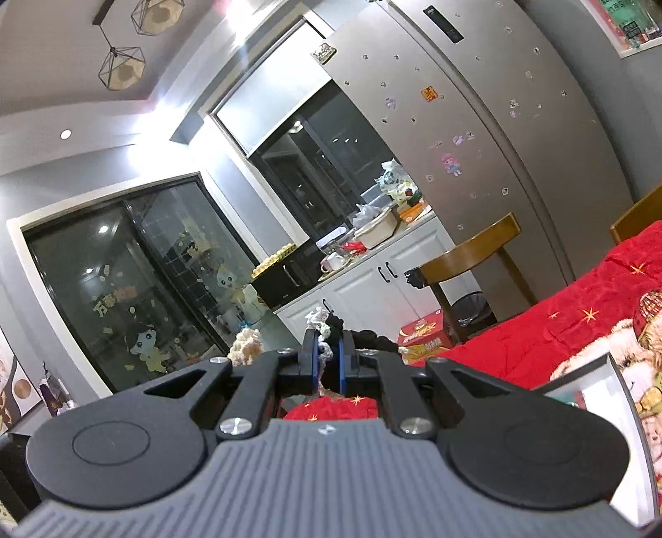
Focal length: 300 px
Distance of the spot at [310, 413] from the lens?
About 26.2 in

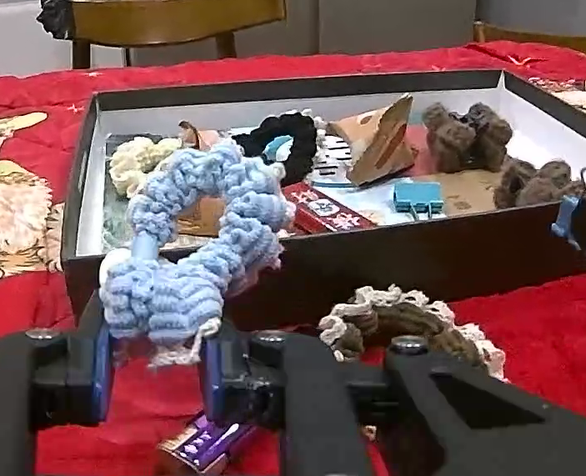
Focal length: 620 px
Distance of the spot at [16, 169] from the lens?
About 15.0 in

